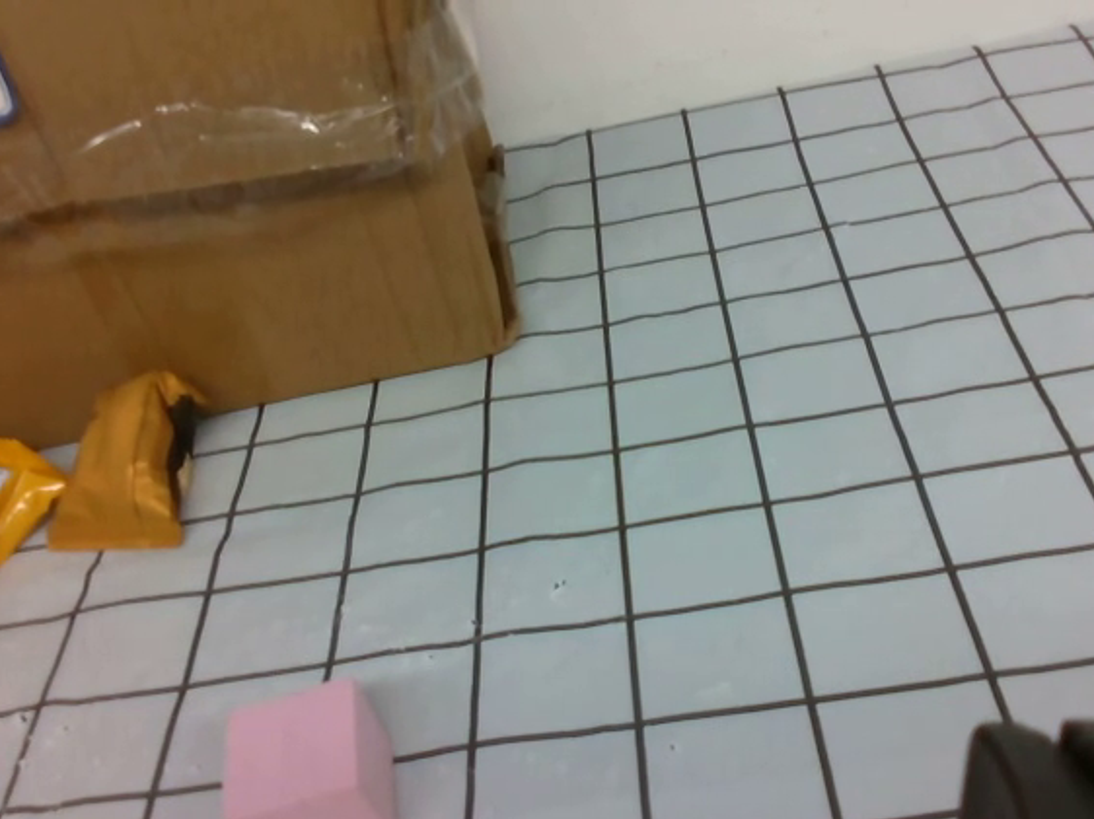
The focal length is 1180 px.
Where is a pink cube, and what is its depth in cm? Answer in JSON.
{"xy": [310, 779], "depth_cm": 32.1}
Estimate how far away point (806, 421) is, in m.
0.45
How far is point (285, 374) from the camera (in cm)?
49.2
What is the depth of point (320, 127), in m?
0.40
